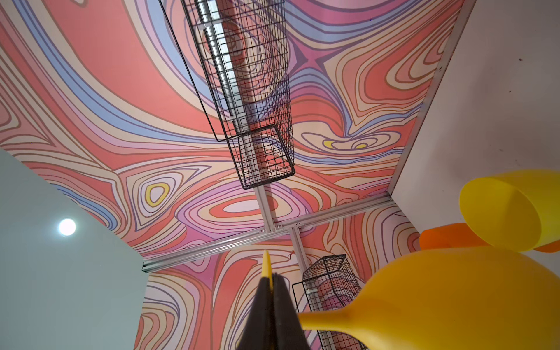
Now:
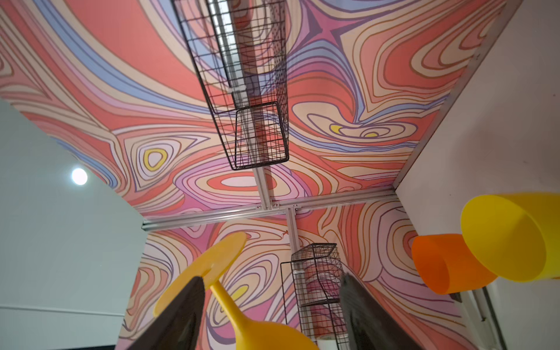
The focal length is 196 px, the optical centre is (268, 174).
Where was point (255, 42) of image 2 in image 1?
[251, 75]
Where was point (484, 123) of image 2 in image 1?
[458, 122]
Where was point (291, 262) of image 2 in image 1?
[303, 282]
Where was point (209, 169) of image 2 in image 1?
[211, 198]
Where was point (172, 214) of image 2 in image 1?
[173, 250]
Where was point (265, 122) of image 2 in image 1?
[264, 143]
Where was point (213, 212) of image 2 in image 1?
[216, 242]
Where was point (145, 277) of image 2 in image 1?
[149, 324]
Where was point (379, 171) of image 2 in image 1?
[373, 179]
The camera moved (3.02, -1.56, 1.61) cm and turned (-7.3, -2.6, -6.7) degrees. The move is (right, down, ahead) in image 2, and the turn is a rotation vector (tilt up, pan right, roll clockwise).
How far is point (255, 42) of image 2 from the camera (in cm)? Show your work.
Match in image 1: (251, 75)
Lens distortion: small, but non-square pixels can throw off triangulation
Depth ≈ 35.5 cm
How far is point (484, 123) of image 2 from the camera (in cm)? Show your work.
Match in image 1: (458, 122)
Lens distortion: small
Without the rotation = (458, 122) rotated by (7.3, 2.6, 6.7) degrees = (491, 117)
Shift in x = 491 − 484 = 7 px, too small to triangulate
Depth ≈ 36.6 cm
